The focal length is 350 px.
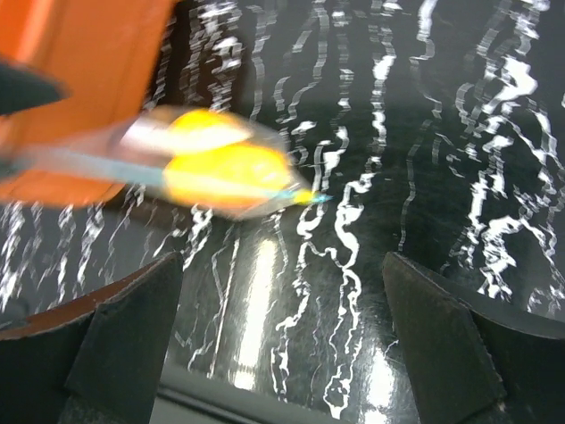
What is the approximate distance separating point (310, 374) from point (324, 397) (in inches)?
1.00

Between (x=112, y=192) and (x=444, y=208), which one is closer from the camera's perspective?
(x=444, y=208)

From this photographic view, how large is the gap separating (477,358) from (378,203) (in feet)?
0.917

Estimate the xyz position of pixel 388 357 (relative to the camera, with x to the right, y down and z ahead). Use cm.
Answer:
(10.1, 13.8, 32.7)

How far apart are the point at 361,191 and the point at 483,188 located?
112 millimetres

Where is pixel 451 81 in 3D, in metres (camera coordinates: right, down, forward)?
(0.167, -0.129, 0.342)

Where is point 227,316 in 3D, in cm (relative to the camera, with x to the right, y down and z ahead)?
(-6.1, 11.4, 38.2)

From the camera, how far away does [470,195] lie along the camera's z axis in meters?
0.324

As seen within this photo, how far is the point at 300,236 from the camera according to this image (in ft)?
1.210

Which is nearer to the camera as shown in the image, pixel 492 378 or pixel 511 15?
pixel 492 378

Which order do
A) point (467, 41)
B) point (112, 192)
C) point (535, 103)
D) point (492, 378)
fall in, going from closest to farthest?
point (492, 378) < point (535, 103) < point (467, 41) < point (112, 192)

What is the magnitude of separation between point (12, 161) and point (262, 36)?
308 mm

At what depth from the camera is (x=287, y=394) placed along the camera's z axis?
35.1cm

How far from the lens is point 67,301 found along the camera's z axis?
453mm

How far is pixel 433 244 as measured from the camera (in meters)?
0.328

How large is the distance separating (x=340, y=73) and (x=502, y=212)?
21.4 cm

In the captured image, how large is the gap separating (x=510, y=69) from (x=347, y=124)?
6.30 inches

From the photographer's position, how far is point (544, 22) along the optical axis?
32.4 cm

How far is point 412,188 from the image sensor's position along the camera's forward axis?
34.0 centimetres

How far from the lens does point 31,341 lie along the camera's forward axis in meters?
0.063

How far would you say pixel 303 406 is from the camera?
13.61 inches

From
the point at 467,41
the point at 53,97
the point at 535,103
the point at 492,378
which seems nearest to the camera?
the point at 492,378

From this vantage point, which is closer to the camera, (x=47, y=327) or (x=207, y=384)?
(x=47, y=327)
